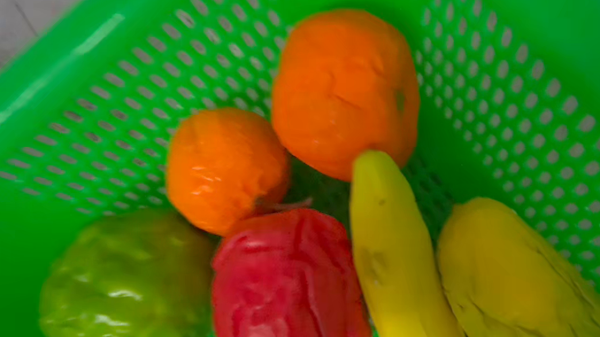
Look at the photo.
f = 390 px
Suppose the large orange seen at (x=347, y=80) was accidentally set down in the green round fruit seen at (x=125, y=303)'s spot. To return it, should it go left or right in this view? right
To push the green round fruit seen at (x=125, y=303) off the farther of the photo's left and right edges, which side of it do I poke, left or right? left
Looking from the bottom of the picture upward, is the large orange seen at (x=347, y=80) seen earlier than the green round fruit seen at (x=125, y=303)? no
